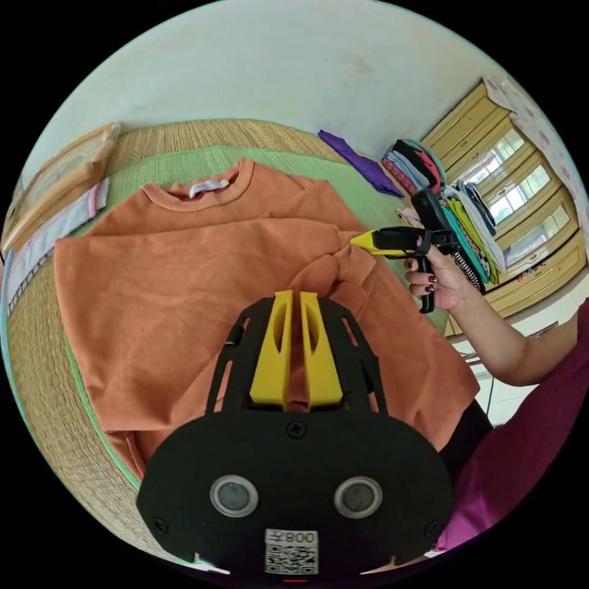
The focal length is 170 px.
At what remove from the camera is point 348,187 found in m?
0.564

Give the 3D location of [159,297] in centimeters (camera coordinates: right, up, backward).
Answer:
(-17.5, 0.2, -17.8)

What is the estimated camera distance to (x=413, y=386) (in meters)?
0.320

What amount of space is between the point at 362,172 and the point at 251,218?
0.774 meters

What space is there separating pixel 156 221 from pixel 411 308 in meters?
0.598

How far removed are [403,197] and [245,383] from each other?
1.276 m

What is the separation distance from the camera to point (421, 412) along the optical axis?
30.2cm

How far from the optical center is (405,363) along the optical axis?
33.2 cm

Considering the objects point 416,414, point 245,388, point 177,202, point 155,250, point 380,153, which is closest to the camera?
point 245,388

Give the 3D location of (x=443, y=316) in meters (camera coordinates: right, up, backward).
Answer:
(0.575, -0.066, -0.525)

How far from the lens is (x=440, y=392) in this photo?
311 millimetres

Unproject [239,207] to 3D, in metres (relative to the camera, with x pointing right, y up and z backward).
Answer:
(-0.110, 0.176, -0.293)

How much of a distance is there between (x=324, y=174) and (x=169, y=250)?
573mm

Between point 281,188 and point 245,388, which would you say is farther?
point 281,188

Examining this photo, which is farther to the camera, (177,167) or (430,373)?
(430,373)

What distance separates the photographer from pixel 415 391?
12.54 inches

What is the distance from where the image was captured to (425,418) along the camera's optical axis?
0.293 metres

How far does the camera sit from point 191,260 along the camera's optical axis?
0.209 metres

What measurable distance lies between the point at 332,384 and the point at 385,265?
0.427 meters

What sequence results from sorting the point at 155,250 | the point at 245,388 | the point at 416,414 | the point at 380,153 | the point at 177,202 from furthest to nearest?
1. the point at 380,153
2. the point at 416,414
3. the point at 177,202
4. the point at 155,250
5. the point at 245,388

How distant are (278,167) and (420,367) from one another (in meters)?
0.670

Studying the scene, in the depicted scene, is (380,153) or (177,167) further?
(380,153)

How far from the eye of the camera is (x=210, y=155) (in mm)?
329
